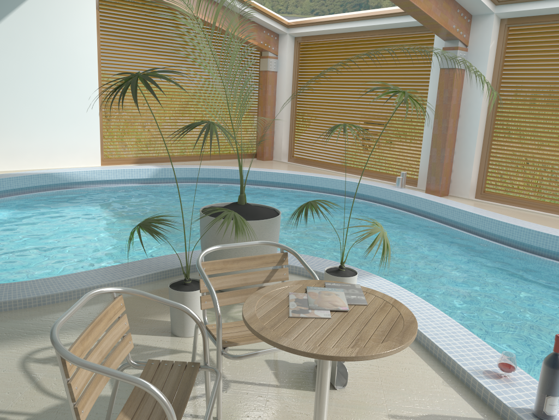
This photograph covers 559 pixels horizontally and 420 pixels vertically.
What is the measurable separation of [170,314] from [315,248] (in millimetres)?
3155

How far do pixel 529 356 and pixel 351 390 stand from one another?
5.93ft

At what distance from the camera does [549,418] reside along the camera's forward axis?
2356 millimetres

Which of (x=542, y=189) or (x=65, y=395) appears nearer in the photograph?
(x=65, y=395)

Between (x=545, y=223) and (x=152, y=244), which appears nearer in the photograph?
(x=152, y=244)

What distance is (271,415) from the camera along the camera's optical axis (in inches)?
95.6

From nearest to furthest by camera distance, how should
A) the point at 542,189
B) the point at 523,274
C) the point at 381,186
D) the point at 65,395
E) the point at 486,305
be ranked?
the point at 65,395
the point at 486,305
the point at 523,274
the point at 542,189
the point at 381,186

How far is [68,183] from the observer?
888 cm

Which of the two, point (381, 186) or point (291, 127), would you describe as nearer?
point (381, 186)

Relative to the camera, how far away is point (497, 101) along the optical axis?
817 centimetres

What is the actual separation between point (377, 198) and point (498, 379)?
647 cm

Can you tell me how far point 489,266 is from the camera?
5739mm

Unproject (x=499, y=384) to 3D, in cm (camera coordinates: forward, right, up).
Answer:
(267, 122, -96)

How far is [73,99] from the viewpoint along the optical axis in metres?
9.29

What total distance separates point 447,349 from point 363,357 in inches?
64.0

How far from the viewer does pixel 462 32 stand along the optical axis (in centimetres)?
795

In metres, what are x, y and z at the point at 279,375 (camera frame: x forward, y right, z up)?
(2.78, 0.00, -0.95)

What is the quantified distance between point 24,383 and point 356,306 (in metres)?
1.85

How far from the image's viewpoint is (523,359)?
11.9 feet

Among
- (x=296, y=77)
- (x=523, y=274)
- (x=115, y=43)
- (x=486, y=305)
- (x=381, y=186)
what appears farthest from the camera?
(x=296, y=77)

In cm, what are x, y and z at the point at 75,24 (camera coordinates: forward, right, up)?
(903, -381, 346)

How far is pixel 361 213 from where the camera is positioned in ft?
26.7

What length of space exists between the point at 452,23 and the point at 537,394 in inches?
267
